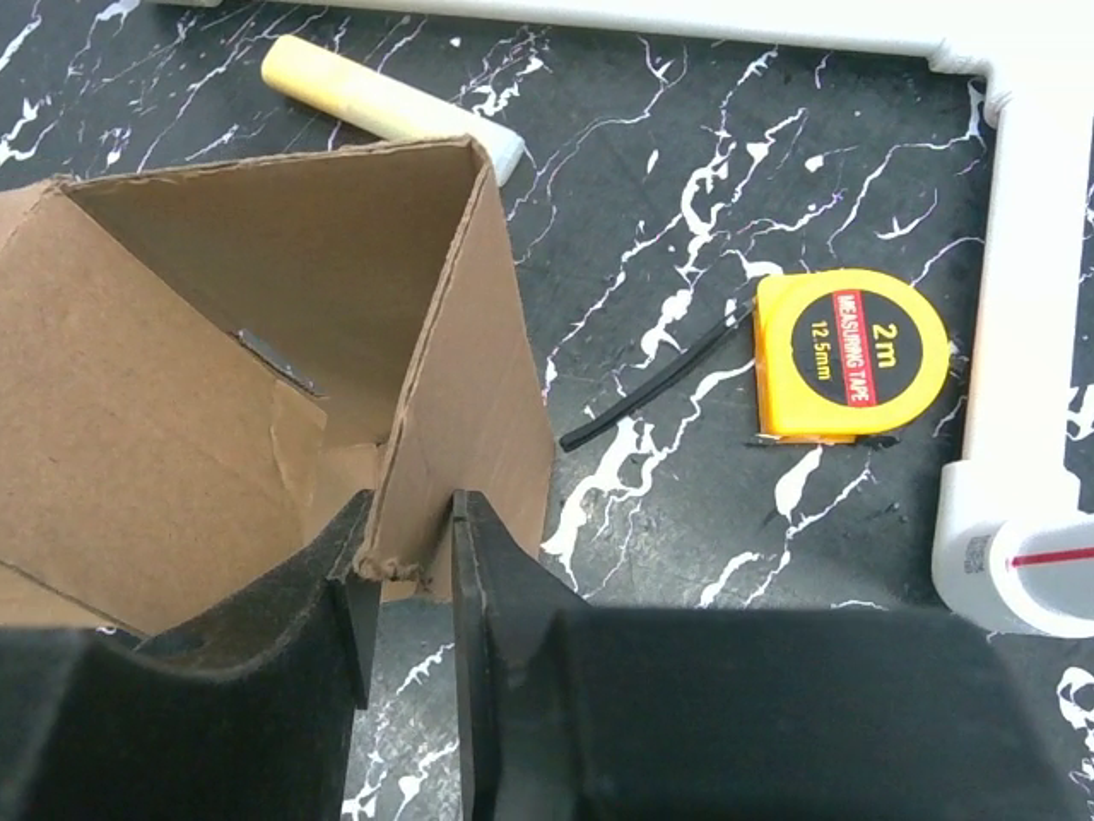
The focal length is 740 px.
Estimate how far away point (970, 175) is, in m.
0.266
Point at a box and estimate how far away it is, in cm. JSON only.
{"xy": [31, 452], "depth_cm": 14.1}
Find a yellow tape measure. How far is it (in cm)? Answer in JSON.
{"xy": [852, 341], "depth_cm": 23.9}
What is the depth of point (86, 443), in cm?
15.1
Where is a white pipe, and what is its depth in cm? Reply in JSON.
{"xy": [1038, 47], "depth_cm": 24.6}
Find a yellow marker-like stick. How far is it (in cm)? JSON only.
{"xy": [308, 72], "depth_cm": 30.7}
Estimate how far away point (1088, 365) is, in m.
0.245
